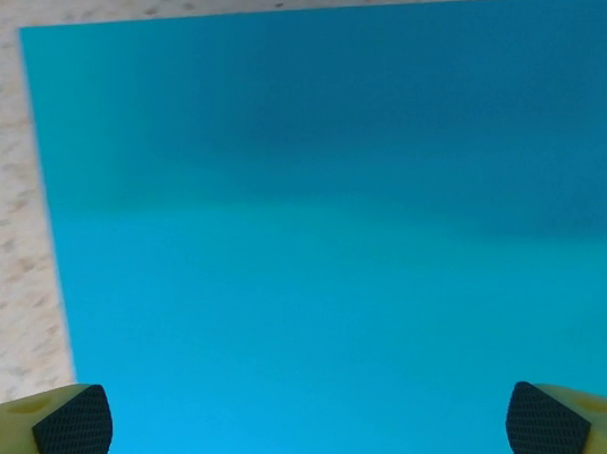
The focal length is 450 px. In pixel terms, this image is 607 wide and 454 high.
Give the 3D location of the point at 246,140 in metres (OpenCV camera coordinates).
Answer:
(-0.018, -0.026, 0.137)

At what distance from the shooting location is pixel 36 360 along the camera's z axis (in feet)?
0.533

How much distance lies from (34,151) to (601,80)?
172 millimetres

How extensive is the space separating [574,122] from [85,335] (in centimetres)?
17.2

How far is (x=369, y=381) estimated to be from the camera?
0.489 feet

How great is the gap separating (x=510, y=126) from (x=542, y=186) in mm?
20

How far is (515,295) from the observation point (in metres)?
0.137

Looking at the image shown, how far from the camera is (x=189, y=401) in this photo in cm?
15.9

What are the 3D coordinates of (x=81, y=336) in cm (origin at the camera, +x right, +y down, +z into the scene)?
(-8.0, 4.0, 15.8)

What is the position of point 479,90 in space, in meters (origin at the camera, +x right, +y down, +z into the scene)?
(0.049, -0.039, 0.126)

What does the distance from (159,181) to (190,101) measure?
0.027 m

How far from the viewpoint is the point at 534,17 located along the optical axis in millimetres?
121

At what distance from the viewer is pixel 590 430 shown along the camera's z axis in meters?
0.067

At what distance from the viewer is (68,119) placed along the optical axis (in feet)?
0.465

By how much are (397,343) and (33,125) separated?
0.138m

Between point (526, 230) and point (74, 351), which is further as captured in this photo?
point (74, 351)

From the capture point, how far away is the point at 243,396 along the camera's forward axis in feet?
0.511

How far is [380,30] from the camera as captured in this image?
4.95 inches

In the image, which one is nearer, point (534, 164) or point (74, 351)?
point (534, 164)

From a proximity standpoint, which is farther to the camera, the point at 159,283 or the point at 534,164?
the point at 159,283
